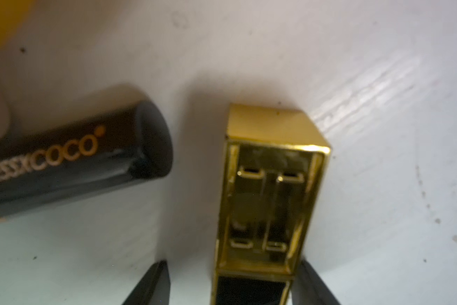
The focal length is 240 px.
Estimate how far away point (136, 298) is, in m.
0.074
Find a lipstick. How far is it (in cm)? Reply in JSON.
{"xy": [268, 202], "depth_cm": 6.1}
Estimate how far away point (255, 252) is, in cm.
6.9
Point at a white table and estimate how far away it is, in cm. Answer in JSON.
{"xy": [414, 42], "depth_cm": 5.9}
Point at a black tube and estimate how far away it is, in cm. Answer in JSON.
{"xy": [50, 173], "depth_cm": 5.7}
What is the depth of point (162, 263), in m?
0.092
